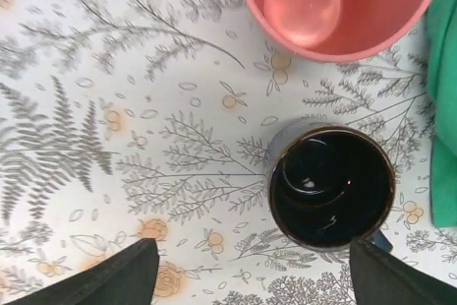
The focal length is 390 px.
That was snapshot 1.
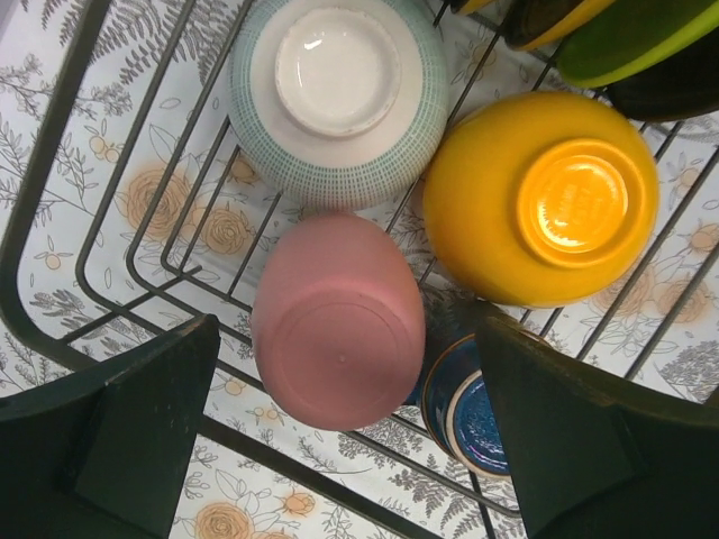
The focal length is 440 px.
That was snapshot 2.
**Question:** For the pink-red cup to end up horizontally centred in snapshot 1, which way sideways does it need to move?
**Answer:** left

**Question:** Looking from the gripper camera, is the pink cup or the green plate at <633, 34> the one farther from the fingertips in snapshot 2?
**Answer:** green plate

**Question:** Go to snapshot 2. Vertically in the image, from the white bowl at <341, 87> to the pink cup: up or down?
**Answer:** down

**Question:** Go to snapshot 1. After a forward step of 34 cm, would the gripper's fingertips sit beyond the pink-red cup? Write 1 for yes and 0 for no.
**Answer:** 1

